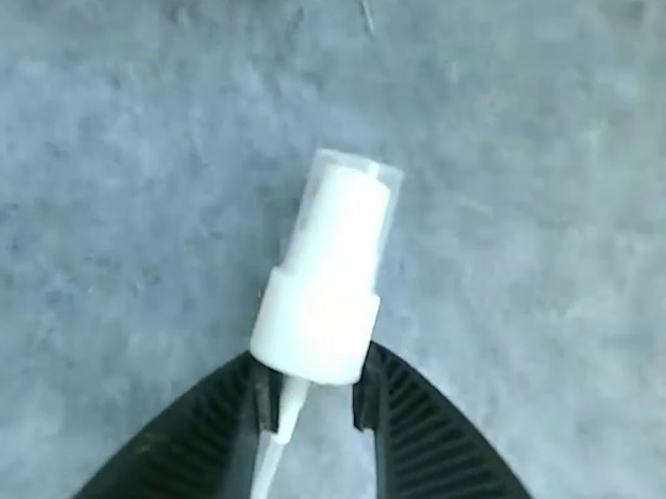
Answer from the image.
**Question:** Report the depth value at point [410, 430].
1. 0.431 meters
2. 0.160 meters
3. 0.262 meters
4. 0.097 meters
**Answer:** 4. 0.097 meters

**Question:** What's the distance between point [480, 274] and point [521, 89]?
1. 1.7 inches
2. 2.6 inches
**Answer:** 1. 1.7 inches

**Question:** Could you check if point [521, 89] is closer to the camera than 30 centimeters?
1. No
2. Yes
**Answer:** 2. Yes

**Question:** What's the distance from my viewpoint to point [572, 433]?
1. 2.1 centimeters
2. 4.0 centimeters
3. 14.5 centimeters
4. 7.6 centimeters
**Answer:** 3. 14.5 centimeters

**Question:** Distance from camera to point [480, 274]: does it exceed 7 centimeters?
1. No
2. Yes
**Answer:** 2. Yes

